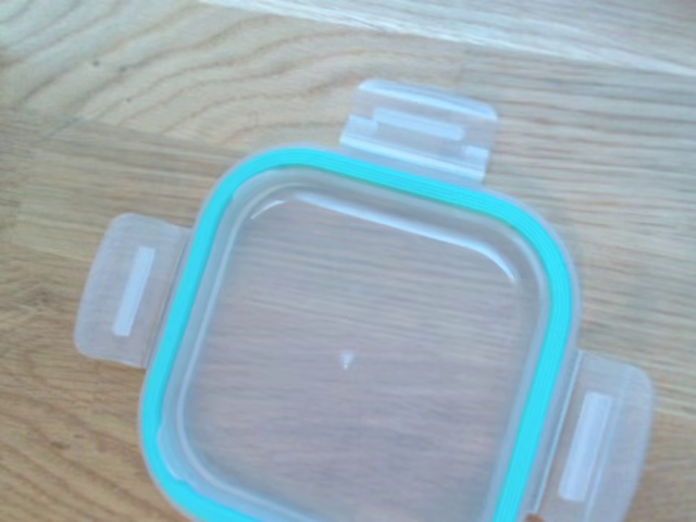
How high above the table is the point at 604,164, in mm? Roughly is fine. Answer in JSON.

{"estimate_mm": 0}

